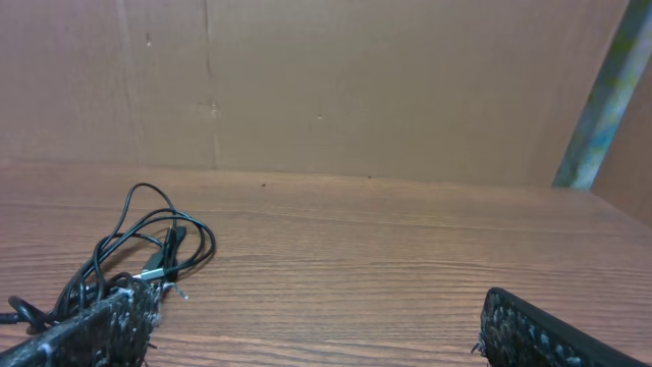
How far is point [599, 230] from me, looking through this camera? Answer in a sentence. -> The camera is separated from point [599, 230] by 0.499 metres.
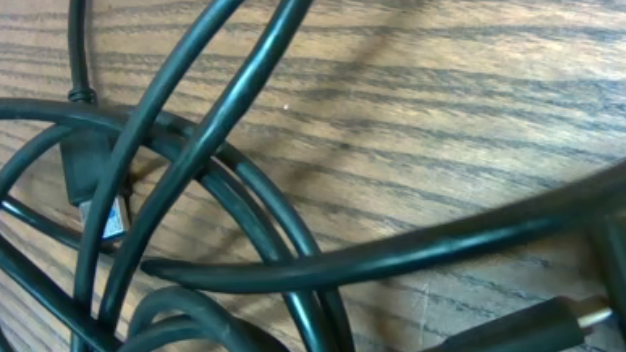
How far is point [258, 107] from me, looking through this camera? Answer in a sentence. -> The camera is separated from point [258, 107] by 0.142 metres.
